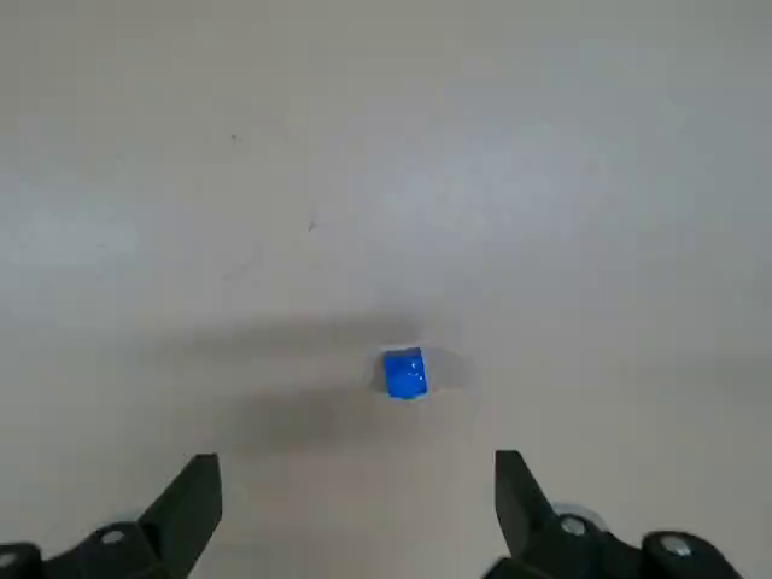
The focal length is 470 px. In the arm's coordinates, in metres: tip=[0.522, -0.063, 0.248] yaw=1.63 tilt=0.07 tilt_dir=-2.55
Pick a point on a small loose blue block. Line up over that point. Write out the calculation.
Small loose blue block: at (405, 374)
Where the gripper would land: (389, 340)
Error right in the picture: about 0.014 m
Error up in the picture: about -0.019 m
Picture right, in the arm's axes = (cos(yaw), sin(yaw)) = (cos(1.63), sin(1.63)) = (-0.059, 0.998)
Picture up, in the arm's axes = (-sin(yaw), cos(yaw)) = (-0.998, -0.059)
Move = error right * picture right + error up * picture up = 0.014 * (-0.059, 0.998) + (-0.019) * (-0.998, -0.059) = (0.018, 0.015) m
Target = tip + move = (0.522, -0.063) + (0.018, 0.015) = (0.540, -0.048) m
Length of the move = sqrt(0.018^2 + 0.015^2) = 0.023 m
Already lined up (within 0.02 m)? 0.023 >= 0.02, so no
